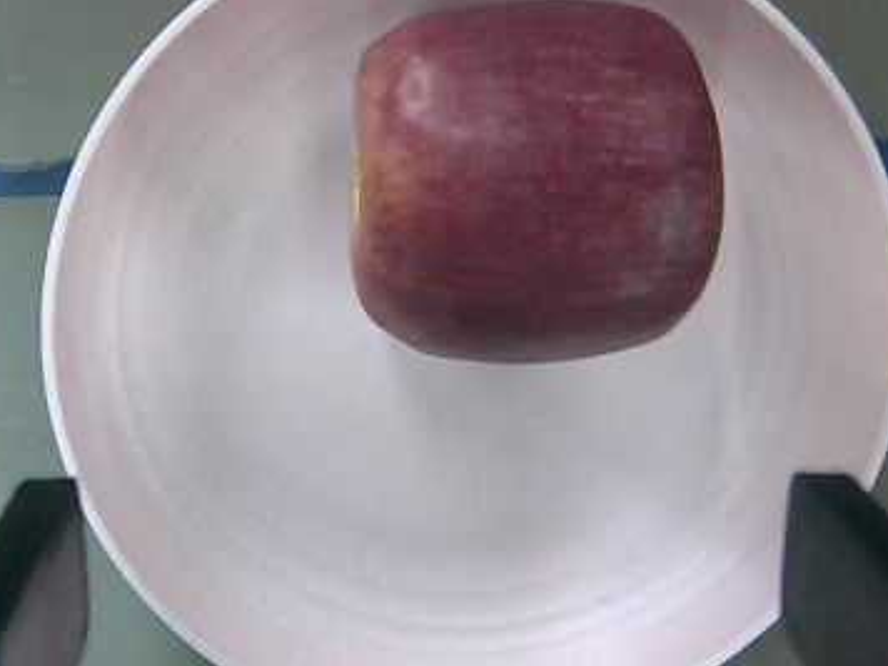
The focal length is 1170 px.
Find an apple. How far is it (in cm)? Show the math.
Pixel: (540, 188)
Opposite edges: (355, 179), (722, 179)
Size in pixels = 722 − 355 = 367 px
Actual size ≈ 6.5 cm
Distance from the camera = focal length × actual size / size in pixels = 1170 × 6.5 / 367 = 20.7 cm
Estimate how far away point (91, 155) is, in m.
0.25
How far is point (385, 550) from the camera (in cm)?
29.2
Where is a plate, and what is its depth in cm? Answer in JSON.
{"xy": [417, 545], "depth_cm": 29.2}
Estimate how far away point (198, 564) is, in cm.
28.2
